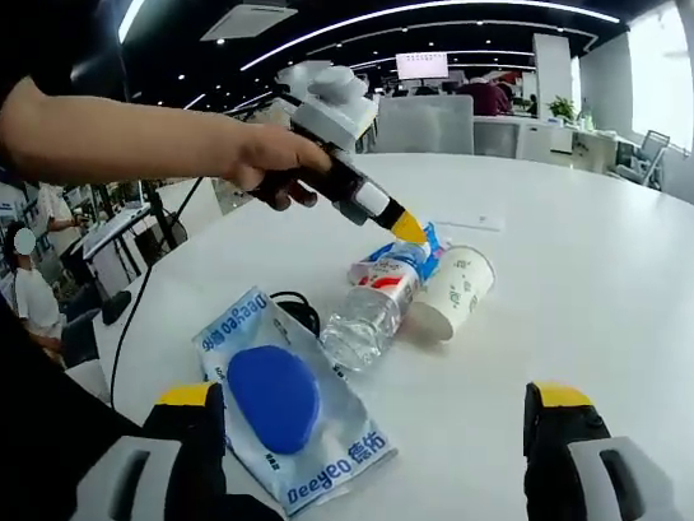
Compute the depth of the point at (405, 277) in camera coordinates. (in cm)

Approximately 27 cm.

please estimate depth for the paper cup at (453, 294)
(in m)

0.23 m or so.

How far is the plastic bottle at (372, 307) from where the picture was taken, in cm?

That's 25 cm.

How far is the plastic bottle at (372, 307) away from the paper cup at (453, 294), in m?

Estimated: 0.08 m.

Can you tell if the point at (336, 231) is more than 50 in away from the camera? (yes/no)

No

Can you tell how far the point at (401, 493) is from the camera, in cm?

About 14 cm from the camera.

